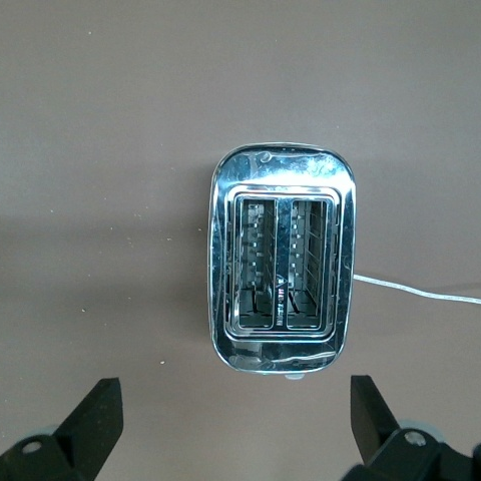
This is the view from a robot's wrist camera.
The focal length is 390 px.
1. What is the two-direction offset between the gripper axis and the toaster? Tell me briefly.
Needs 3.3 centimeters right and 0.5 centimeters up to point at the toaster.
2. What distance along the pointing axis separates the jaws from the toaster? Tell me briefly.
About 25.3 centimeters.
